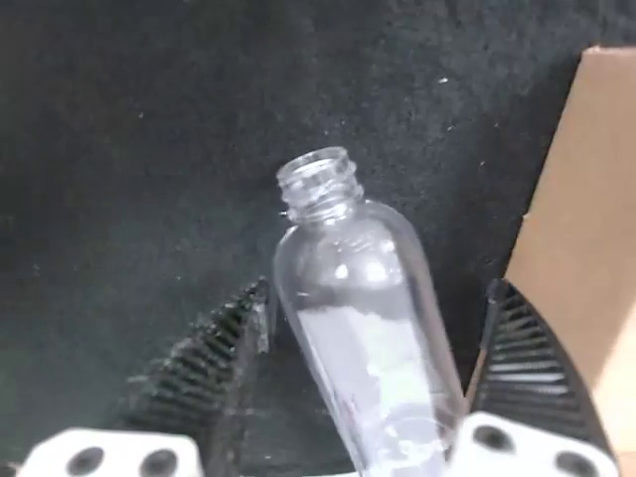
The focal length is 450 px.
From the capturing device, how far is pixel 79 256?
0.138m

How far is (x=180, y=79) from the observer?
0.121 metres

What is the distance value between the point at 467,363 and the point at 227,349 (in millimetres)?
106

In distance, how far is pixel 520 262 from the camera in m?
0.145

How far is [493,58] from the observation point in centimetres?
12.9

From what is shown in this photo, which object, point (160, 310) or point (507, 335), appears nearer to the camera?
point (507, 335)

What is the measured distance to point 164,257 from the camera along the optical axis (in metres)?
0.141

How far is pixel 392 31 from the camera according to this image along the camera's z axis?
0.122 meters

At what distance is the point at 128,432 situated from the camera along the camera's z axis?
79 millimetres

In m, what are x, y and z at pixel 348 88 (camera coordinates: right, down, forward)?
(0.010, -0.041, 0.127)

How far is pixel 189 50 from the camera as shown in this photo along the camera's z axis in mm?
118

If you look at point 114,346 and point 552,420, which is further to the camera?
point 114,346

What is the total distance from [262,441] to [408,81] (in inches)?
5.54

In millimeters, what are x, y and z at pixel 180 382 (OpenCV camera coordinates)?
(-27, 30, 93)

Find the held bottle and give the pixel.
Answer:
(364, 328)

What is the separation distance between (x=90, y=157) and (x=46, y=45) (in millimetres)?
30

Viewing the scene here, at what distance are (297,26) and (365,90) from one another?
0.99 inches
